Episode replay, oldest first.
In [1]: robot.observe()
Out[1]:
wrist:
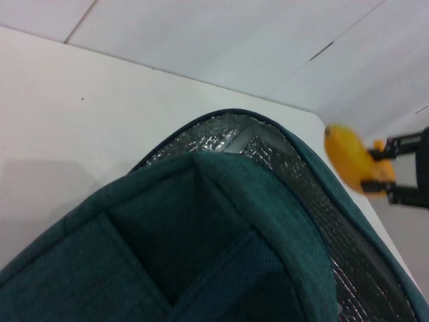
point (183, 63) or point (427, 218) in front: Point (183, 63).
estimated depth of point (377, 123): 1146 millimeters.
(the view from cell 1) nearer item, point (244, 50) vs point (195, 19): Point (195, 19).
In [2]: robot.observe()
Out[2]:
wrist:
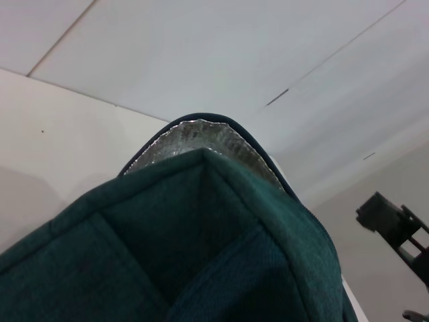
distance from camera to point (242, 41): 504 millimeters.
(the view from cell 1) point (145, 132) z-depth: 436 millimeters.
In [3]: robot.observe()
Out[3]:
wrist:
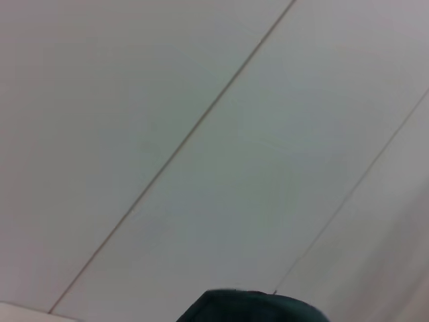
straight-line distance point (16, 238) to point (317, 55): 414 millimeters.
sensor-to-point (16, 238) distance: 396 millimeters.
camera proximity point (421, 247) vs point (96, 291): Point (96, 291).
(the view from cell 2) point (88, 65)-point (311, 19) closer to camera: Point (88, 65).
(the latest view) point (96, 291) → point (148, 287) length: 72 millimeters.
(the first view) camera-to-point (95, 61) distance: 435 millimeters.
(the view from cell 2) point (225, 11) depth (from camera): 447 millimeters.
